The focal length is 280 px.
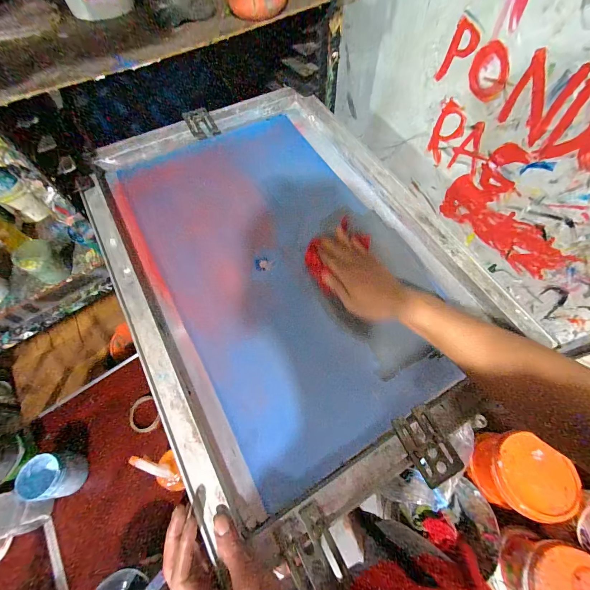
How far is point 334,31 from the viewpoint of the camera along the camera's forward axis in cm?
51.9

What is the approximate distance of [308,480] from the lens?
334 mm

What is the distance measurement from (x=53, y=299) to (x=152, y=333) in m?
0.75

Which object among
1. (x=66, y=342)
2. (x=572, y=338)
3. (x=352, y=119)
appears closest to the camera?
(x=572, y=338)

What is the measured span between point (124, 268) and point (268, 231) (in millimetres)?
235

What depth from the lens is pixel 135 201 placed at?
507 millimetres

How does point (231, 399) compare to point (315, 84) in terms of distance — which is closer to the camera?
point (231, 399)

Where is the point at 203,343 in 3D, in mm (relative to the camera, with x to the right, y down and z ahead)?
(-136, 72, 412)

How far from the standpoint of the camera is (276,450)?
13.94 inches

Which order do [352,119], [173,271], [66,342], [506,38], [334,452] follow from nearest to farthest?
[334,452], [173,271], [506,38], [352,119], [66,342]

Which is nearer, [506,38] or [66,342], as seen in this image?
[506,38]

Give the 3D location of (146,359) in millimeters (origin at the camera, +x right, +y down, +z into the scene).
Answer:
(-200, 86, 374)

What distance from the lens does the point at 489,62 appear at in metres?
0.59

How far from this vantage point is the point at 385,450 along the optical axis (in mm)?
331

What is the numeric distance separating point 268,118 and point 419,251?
0.44m

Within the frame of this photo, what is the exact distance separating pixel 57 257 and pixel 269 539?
97.4 centimetres

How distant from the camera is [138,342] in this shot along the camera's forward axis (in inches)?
14.95

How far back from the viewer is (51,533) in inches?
25.26

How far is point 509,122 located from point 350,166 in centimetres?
38.3

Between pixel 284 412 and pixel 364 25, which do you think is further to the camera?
pixel 364 25

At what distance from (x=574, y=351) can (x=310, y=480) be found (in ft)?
2.60

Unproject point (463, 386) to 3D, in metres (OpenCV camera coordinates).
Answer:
(0.215, 0.117, 0.355)

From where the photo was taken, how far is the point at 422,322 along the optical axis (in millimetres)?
358
